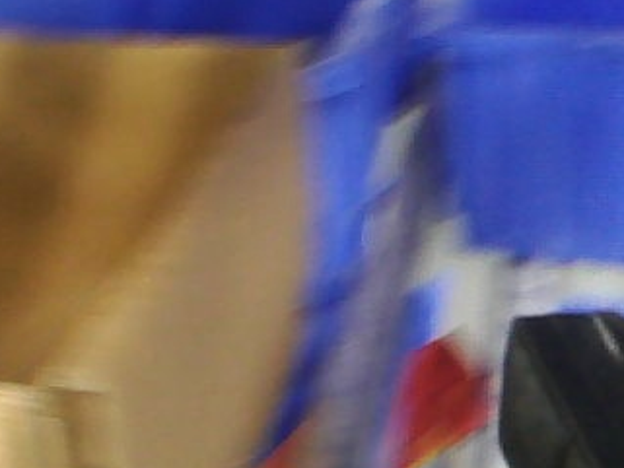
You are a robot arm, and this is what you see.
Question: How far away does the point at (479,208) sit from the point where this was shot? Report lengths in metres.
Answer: 0.677 metres

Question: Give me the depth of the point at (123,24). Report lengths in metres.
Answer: 0.779 metres

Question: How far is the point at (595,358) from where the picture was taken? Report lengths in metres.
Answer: 0.107 metres

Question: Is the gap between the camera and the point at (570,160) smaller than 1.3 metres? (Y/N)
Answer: Y

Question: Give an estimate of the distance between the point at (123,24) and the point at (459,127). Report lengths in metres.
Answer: 0.294 metres

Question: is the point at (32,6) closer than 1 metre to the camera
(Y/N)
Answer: Y

